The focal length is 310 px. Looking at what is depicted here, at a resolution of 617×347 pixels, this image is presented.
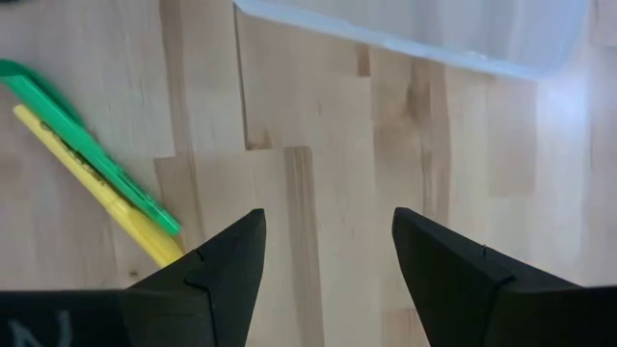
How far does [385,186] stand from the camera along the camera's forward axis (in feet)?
0.739

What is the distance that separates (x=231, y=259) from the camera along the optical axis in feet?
0.228

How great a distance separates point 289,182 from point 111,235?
118 mm

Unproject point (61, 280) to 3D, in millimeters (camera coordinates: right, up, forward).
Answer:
(-155, -69, 196)

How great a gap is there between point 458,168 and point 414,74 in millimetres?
77

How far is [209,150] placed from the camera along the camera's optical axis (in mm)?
201

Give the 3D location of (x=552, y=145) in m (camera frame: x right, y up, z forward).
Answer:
(0.195, 0.021, 0.246)

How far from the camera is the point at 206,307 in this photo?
0.186 ft

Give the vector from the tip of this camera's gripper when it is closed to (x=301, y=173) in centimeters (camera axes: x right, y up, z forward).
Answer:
(-1.4, 1.8, 10.4)

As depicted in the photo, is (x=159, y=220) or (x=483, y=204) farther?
(x=483, y=204)

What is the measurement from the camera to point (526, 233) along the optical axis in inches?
10.17

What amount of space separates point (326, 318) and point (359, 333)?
0.101 feet

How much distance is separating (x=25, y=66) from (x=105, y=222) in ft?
0.328

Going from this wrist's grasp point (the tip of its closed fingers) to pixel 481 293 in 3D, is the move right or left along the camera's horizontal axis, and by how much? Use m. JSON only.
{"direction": "right", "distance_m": 0.026}

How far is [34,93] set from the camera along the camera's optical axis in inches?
6.82

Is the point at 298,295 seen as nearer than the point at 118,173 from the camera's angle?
No

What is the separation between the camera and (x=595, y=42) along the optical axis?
0.788ft

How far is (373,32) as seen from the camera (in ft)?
0.682

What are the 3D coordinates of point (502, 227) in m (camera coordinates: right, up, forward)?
(0.158, -0.045, 0.251)

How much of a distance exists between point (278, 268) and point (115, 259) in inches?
4.16

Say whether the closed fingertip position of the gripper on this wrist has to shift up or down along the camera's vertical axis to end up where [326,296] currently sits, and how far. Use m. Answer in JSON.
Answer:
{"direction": "down", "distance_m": 0.074}

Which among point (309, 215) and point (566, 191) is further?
point (566, 191)

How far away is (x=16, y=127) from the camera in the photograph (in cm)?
18.1

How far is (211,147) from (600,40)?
30.3cm

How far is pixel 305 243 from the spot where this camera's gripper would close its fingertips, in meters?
0.117
